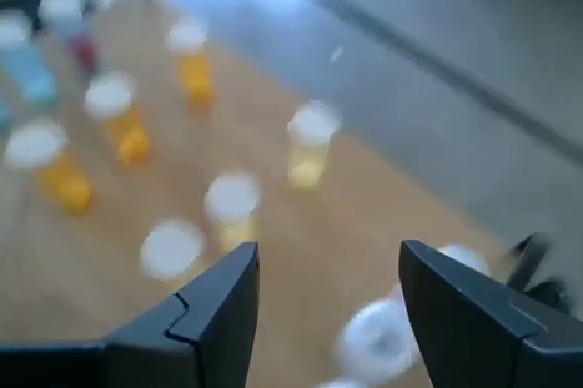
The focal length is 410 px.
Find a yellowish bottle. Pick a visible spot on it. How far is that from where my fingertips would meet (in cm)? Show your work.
Where the fingertips would meet: pixel (336, 256), depth: about 10.9 cm
Yellowish bottle: pixel (35, 154), depth: about 21.5 cm
Forward = object depth - fingertip depth = 21.5 - 10.9 = 10.6 cm
Right of the fingertips: about -15.1 cm
Down from the fingertips: about -3.6 cm
Distance = sqrt(forward^2 + right^2 + down^2) = sqrt(10.6^2 + (-15.1)^2 + (-3.6)^2) = 18.8 cm
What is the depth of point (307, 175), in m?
0.275
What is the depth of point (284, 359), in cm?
22.7
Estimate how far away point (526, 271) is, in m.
0.245
